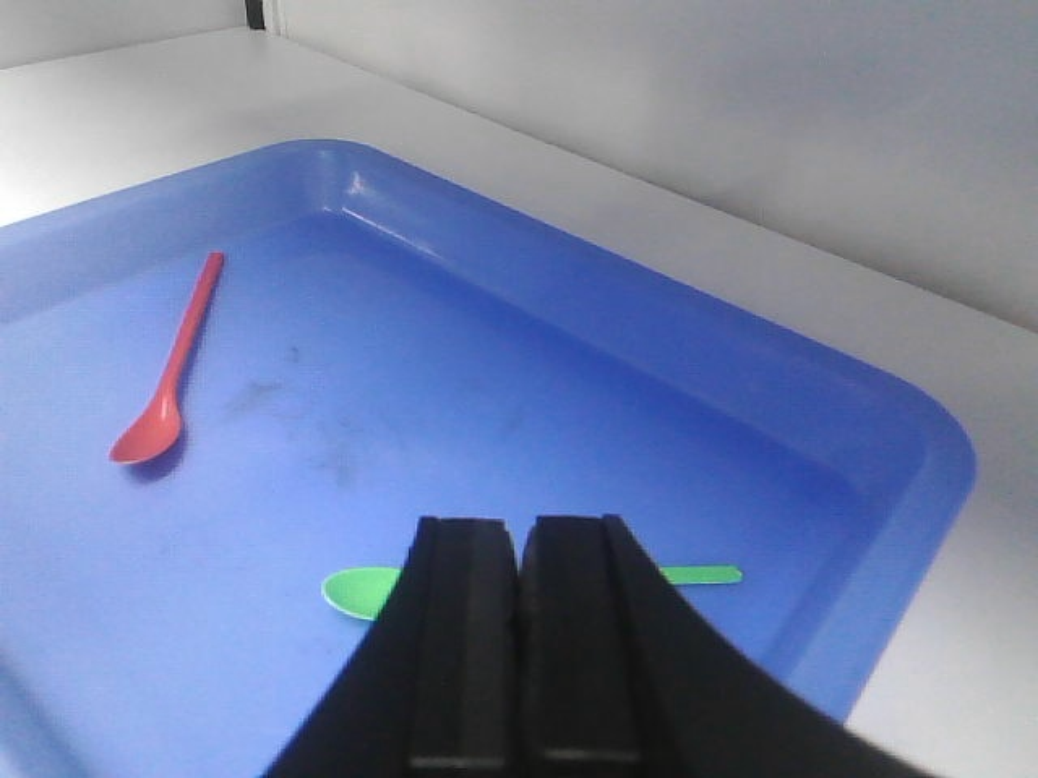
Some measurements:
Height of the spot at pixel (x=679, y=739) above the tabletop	0.123 meters
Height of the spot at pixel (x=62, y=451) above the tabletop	0.000 meters
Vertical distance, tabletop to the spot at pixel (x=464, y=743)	0.115 meters
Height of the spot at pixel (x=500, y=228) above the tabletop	0.028 meters
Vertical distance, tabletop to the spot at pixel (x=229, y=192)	0.026 meters
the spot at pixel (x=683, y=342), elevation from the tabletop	0.020 meters
